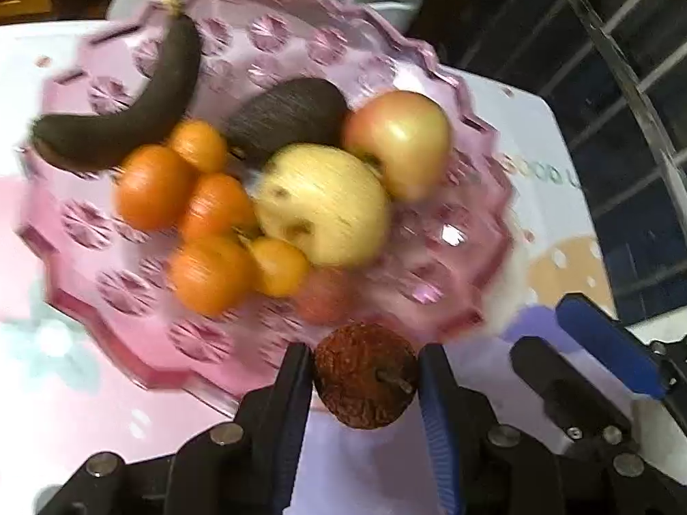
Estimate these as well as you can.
- Panning which way, right or left, would carry the blackened banana out of view before it ever reaches the centre?
[A] left
[B] right
- B
- If the arm drove the camera straight at either of the brown-red lychee or the red-yellow apple at the same speed, which would leave less time to stop before impact?
[A] the brown-red lychee
[B] the red-yellow apple
- A
- Of the brown-red lychee or the blackened banana, which would a right-moving sweep hit last?
[A] the brown-red lychee
[B] the blackened banana
- A
- Turning the picture a quarter turn clockwise, is the red-yellow apple then above or below the avocado?
[A] below
[B] above
- A
- After an up-down flip of the picture, where would the avocado sit relative to the red-yellow apple: left or right?
[A] left
[B] right
- A
